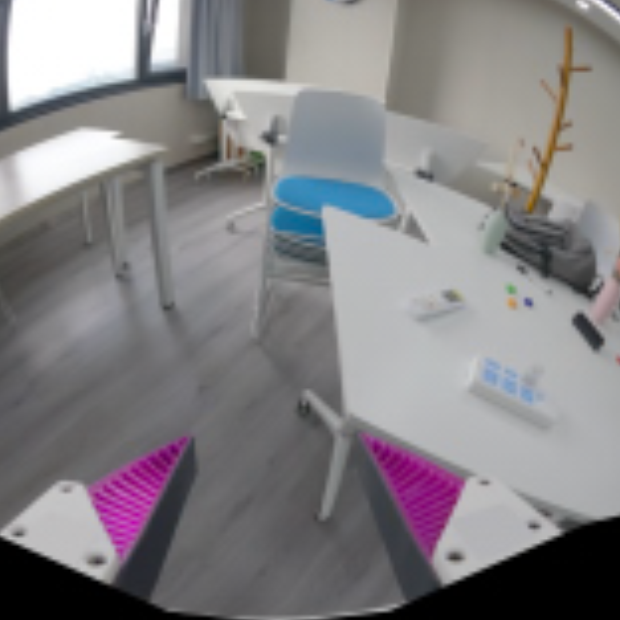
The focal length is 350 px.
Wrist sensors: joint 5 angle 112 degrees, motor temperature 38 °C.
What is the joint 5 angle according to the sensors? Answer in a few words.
112 degrees
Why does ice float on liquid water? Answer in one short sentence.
Ice floats because it is less dense than liquid water.
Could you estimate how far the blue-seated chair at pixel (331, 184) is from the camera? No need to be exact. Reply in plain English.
The distance from the camera to the blue-seated chair at pixel (331, 184) is 5 ft.
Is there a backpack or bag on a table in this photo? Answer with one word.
Yes
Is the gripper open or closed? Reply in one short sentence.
The gripper is open.
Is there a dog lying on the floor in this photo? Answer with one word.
No
